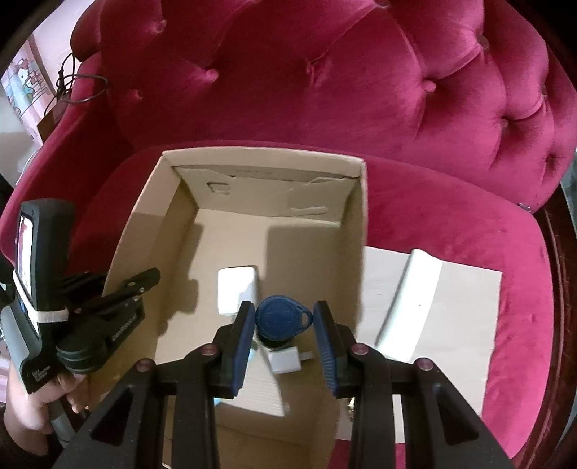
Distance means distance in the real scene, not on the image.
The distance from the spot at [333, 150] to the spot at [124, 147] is 19.5 in.
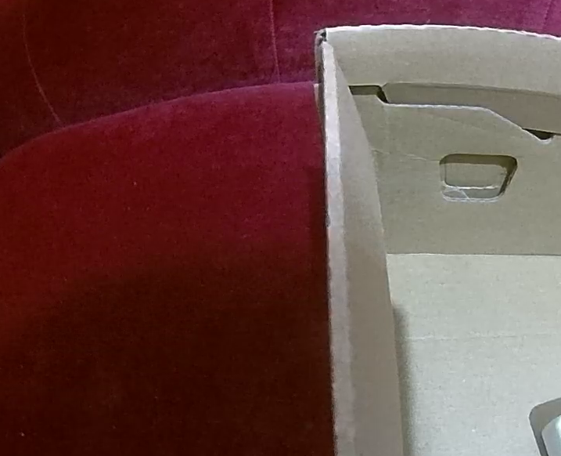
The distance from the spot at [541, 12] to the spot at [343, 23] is 5.3 in.
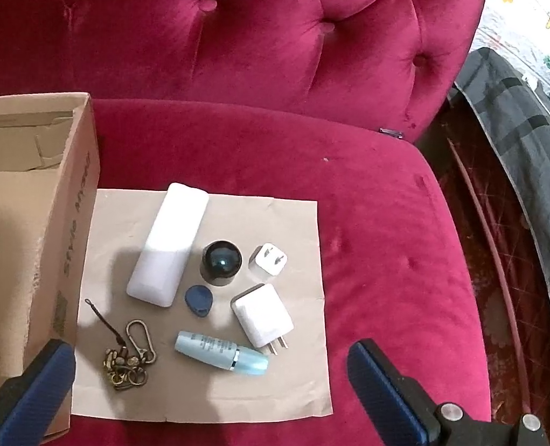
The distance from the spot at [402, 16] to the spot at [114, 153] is 18.4 in.
